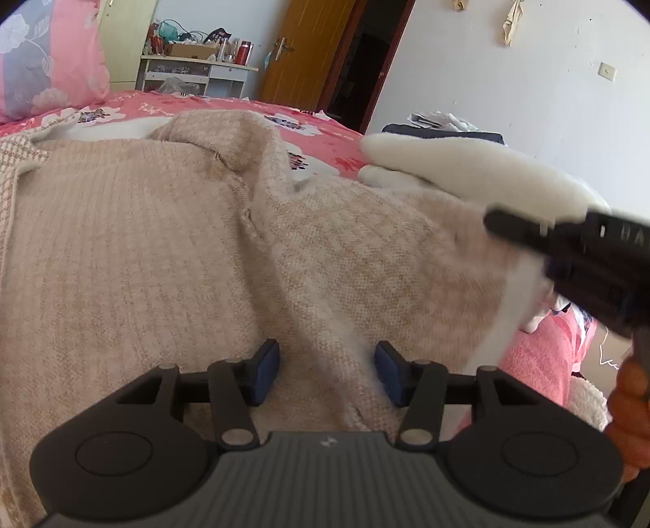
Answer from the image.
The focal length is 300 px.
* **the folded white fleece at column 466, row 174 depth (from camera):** 25.8 cm
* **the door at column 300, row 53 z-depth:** 193.7 cm
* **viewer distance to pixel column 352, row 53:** 247.0 cm
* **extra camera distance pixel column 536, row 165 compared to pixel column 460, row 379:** 11.9 cm
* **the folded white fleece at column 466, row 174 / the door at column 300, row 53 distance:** 241.6 cm
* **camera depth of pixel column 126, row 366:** 11.4 cm
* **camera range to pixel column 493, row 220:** 14.4 cm
